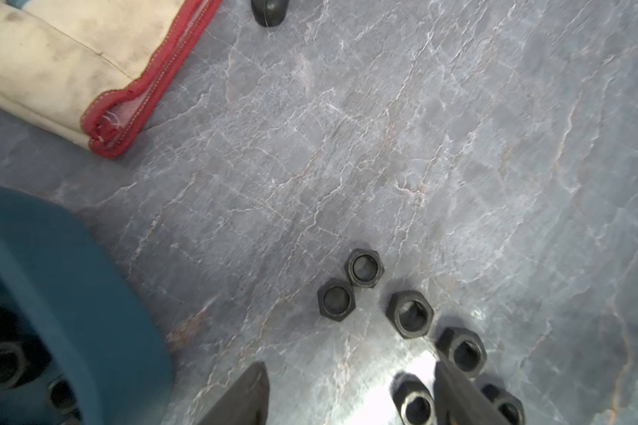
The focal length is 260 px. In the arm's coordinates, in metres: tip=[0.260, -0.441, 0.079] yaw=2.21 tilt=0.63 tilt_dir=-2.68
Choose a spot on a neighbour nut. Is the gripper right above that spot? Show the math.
Neighbour nut: pixel (505, 402)
Going straight down, the gripper lands at: (335, 333)
Error right in the picture ≈ 0.098 m
Error up in the picture ≈ -0.036 m
Picture right, in the arm's axes = (cos(yaw), sin(yaw)) = (cos(2.21), sin(2.21)) = (-0.597, 0.803)
Picture up, in the arm's axes = (-sin(yaw), cos(yaw)) = (-0.803, -0.597)
Move = error right × picture right + error up × picture up = 0.098 × (-0.597, 0.803) + (-0.036) × (-0.803, -0.597) = (-0.030, 0.100) m
New position = tip + move = (0.260, -0.441) + (-0.030, 0.100) = (0.230, -0.341) m
Length of the move = √((-0.030)² + 0.100²) = 0.104 m
Lined up (within 0.02 m)? 0.104 ≥ 0.02, so no
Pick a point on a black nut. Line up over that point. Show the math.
Black nut: pixel (335, 296)
Going straight down, the gripper lands at: (335, 333)
Error right in the picture ≈ 0.001 m
Error up in the picture ≈ 0.021 m
Picture right, in the arm's axes = (cos(yaw), sin(yaw)) = (cos(2.21), sin(2.21)) = (-0.597, 0.803)
Picture up, in the arm's axes = (-sin(yaw), cos(yaw)) = (-0.803, -0.597)
Move = error right × picture right + error up × picture up = 0.001 × (-0.597, 0.803) + 0.021 × (-0.803, -0.597) = (-0.017, -0.012) m
New position = tip + move = (0.260, -0.441) + (-0.017, -0.012) = (0.243, -0.453) m
Length of the move = √((-0.017)² + (-0.012)²) = 0.021 m
Lined up before moving (within 0.02 m)? 0.021 ≥ 0.02, so no
